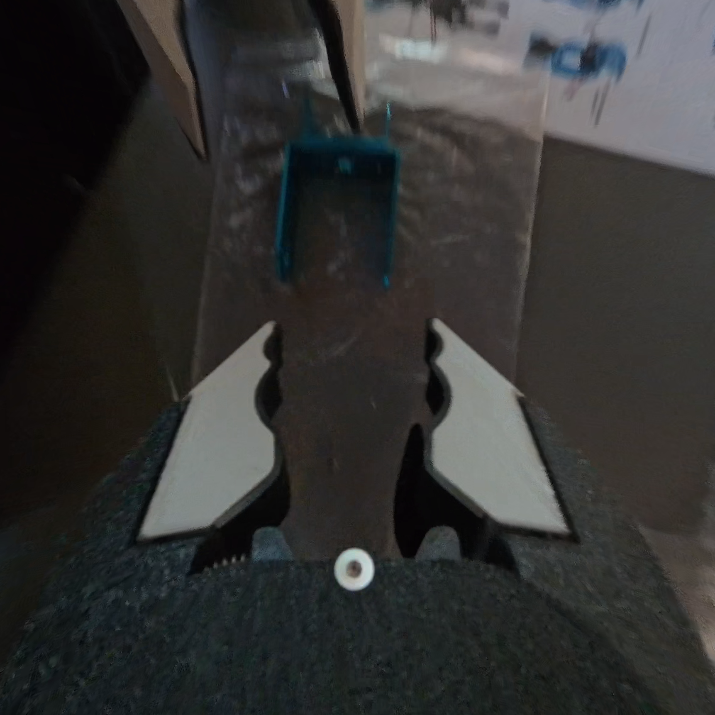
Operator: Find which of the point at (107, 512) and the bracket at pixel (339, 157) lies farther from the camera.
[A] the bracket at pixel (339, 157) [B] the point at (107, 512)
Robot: A
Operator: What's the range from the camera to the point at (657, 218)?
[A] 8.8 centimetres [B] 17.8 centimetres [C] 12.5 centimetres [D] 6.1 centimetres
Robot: B
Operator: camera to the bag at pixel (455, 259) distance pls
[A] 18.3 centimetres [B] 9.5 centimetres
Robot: A
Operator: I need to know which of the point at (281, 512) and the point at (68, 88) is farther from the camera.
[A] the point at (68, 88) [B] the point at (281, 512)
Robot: A
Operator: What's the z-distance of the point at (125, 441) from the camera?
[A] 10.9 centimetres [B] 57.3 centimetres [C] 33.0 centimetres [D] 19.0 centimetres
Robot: D
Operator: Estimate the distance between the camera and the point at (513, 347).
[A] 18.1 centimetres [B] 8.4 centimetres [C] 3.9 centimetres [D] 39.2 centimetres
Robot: A
